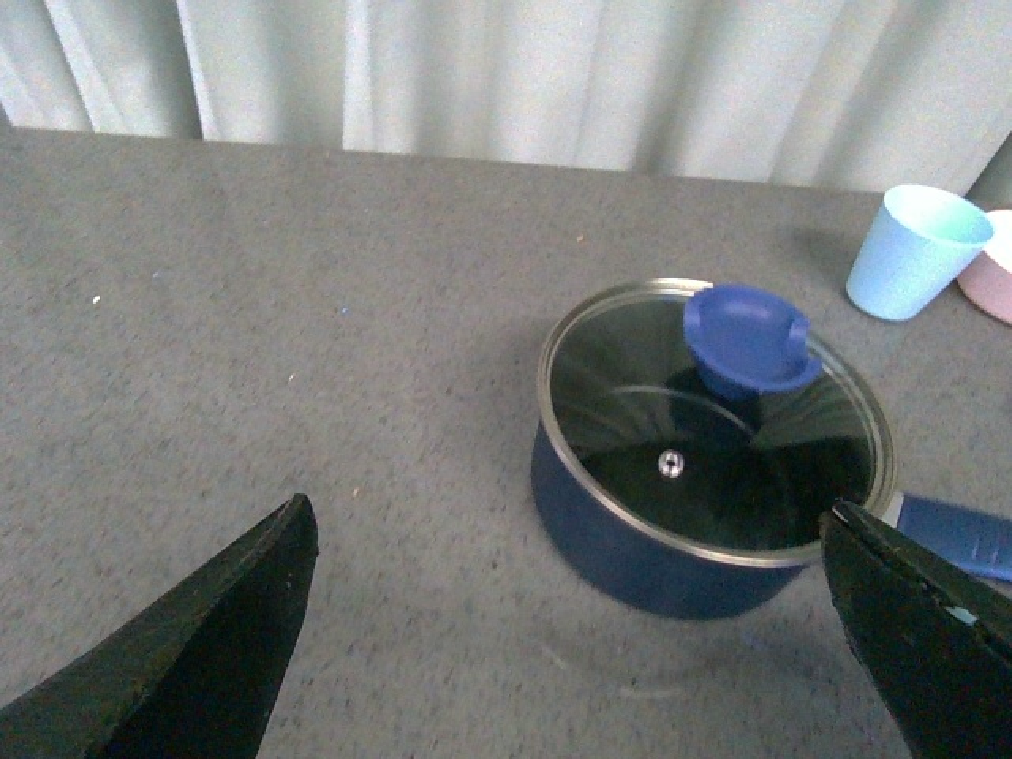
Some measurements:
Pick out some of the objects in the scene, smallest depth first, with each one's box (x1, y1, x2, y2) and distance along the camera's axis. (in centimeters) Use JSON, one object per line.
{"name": "light blue cup", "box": [846, 185, 995, 321], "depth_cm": 43.2}
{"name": "pink cup", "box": [957, 210, 1012, 324], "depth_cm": 49.6}

